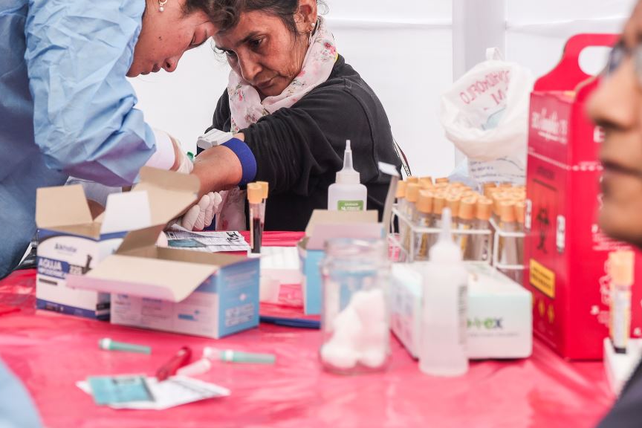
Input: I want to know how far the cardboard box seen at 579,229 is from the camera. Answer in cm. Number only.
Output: 145.4
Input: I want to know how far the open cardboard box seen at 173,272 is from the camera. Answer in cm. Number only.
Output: 153.5
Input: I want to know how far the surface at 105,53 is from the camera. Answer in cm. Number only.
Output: 196.6
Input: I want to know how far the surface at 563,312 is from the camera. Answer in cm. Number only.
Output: 146.5
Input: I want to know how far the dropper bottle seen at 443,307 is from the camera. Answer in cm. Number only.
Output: 141.1
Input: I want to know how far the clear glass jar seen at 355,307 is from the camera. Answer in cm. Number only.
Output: 142.9
